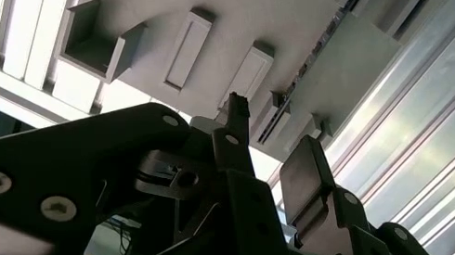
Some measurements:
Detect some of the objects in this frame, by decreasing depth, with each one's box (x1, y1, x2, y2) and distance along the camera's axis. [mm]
gray rectangular block: [284, 114, 321, 153], 275 mm
gray rectangular block: [251, 92, 291, 146], 260 mm
gray rectangular block: [218, 43, 274, 108], 251 mm
gray rectangular block: [163, 10, 214, 90], 248 mm

